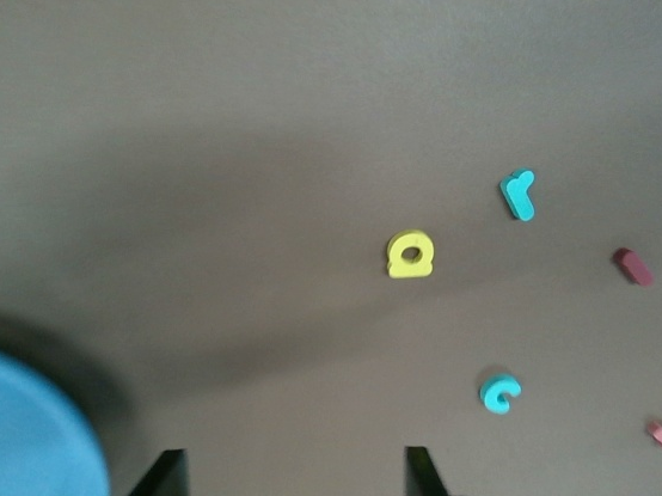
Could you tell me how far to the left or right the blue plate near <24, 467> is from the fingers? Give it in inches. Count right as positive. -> -7
